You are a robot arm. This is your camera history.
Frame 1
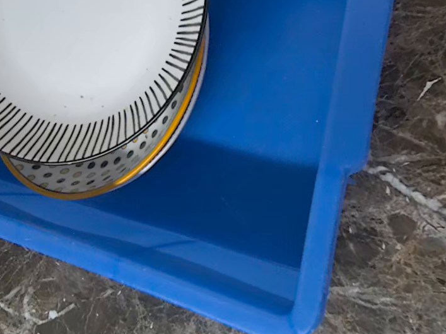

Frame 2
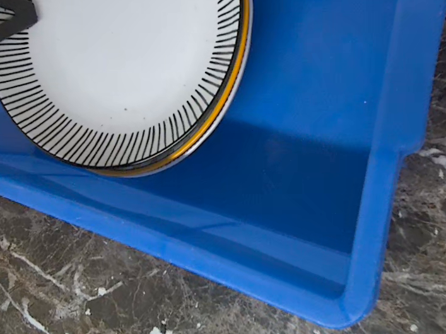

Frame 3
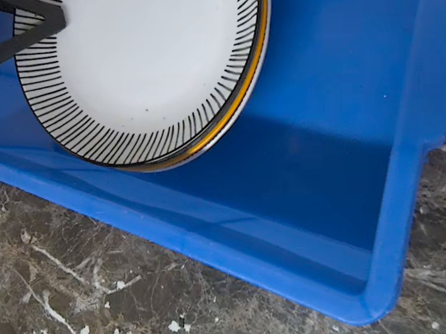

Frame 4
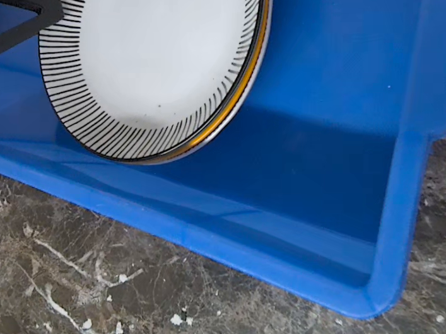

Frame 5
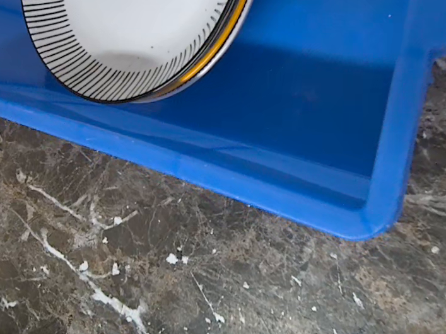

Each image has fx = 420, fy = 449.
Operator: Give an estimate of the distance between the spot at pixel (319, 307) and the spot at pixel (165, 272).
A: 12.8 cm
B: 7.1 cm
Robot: A: 12.8 cm
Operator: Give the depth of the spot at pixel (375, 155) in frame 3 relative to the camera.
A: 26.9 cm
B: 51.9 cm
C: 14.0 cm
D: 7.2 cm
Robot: A: 26.9 cm
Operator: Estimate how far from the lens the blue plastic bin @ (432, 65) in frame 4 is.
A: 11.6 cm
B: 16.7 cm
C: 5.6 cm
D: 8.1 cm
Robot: B: 16.7 cm
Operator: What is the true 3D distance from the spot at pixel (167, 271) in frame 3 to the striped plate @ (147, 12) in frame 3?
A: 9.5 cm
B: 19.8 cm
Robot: B: 19.8 cm
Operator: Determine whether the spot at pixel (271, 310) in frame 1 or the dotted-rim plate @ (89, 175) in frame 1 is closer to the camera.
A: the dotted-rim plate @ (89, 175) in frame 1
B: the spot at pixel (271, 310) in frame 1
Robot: B: the spot at pixel (271, 310) in frame 1
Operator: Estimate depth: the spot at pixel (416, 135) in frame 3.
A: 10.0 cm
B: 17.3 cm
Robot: B: 17.3 cm
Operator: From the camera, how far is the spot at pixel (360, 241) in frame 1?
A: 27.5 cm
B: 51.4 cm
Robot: A: 27.5 cm
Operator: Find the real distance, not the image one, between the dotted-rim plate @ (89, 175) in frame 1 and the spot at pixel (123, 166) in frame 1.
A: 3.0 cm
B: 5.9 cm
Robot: A: 3.0 cm
